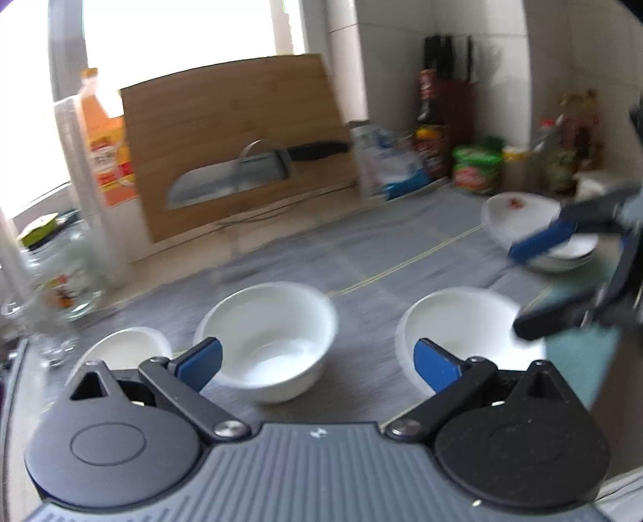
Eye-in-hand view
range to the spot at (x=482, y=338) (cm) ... 23.4
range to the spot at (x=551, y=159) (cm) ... 43.1
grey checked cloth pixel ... (x=402, y=249)
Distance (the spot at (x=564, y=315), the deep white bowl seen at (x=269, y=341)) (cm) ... 25.0
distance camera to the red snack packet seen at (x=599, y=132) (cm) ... not visible
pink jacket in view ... no
